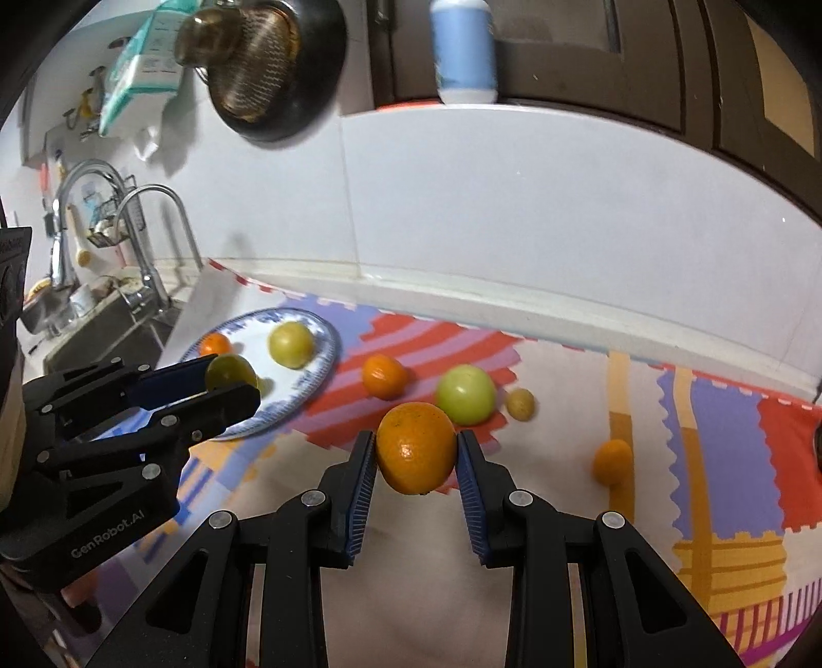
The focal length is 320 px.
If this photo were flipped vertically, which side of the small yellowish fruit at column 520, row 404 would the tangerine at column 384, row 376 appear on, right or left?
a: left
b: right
a
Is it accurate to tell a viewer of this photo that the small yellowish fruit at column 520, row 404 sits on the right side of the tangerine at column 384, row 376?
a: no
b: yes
b
